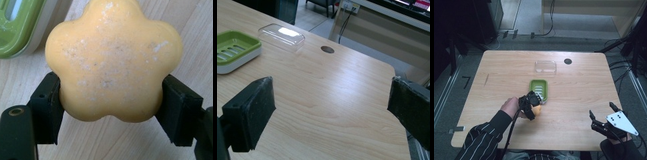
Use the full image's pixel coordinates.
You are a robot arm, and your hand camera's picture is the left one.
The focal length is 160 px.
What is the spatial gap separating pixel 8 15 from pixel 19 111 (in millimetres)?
81

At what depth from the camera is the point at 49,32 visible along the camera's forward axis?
13.3 cm

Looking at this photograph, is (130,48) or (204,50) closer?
(130,48)

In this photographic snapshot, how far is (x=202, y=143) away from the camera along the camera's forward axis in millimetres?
72

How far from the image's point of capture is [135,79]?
7.4 centimetres

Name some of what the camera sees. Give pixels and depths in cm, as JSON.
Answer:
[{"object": "flower-shaped orange soap", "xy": [113, 58], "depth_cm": 7.2}]

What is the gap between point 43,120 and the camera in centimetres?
6.9

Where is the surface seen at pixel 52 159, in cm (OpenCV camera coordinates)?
(-5.3, 7.9, 15.7)

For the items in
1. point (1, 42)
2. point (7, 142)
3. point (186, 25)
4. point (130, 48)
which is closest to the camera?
point (7, 142)

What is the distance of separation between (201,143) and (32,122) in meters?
0.07

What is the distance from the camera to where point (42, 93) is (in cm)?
7.1

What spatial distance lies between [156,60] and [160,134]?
0.332 ft

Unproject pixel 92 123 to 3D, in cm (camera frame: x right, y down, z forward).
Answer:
(-1.3, 4.0, 15.0)

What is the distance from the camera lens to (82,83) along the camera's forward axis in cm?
7.4

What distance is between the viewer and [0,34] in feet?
0.35

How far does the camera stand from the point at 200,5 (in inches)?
5.17

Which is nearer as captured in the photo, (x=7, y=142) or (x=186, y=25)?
(x=7, y=142)

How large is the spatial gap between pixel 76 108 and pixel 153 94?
3.7 cm
